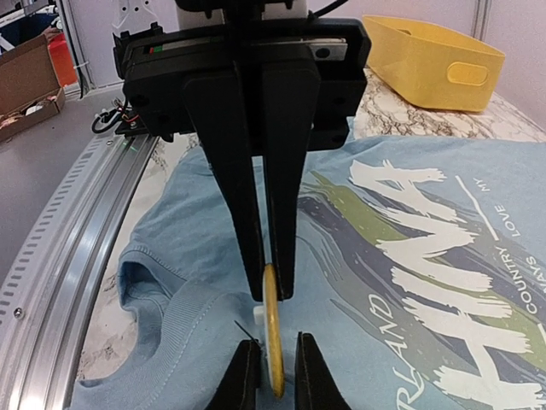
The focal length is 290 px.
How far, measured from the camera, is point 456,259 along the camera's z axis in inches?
8.18

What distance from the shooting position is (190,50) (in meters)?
0.095

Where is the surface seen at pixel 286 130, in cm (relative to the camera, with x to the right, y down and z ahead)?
(0.6, -2.3, 9.1)

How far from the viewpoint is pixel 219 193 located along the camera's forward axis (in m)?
0.277

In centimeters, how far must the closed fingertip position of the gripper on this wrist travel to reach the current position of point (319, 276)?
11.6

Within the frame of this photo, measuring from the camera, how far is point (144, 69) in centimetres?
9.2

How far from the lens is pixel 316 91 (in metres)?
0.090

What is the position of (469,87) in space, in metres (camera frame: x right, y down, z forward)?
(0.331, -0.188, 0.375)

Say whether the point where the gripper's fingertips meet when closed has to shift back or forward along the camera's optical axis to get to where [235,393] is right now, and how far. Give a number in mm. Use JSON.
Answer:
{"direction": "back", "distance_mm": 32}

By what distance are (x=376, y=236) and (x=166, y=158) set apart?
0.256 metres

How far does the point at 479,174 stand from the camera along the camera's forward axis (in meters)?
0.286

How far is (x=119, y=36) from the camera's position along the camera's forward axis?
0.340 metres

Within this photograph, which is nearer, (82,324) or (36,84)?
(82,324)

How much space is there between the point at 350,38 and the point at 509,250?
243mm

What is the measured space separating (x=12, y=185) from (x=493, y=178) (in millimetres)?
675

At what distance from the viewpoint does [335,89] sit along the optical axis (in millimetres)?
118

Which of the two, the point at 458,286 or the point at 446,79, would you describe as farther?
the point at 446,79

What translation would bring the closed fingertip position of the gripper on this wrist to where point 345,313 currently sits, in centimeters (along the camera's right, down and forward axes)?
(5.0, 2.0, 8.5)

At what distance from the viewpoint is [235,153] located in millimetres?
91

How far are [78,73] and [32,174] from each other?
37.5 centimetres

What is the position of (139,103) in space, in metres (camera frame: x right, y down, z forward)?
(-0.049, -0.039, 0.103)

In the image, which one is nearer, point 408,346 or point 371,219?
point 408,346

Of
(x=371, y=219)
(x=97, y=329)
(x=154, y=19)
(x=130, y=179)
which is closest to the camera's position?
(x=97, y=329)

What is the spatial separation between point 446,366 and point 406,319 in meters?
0.044

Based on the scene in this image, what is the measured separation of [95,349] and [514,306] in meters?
0.323

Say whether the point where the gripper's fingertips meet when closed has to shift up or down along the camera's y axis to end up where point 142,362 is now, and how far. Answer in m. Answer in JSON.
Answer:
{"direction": "down", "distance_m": 0.049}

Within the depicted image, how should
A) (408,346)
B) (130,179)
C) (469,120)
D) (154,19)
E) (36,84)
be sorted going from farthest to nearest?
1. (36,84)
2. (469,120)
3. (154,19)
4. (130,179)
5. (408,346)
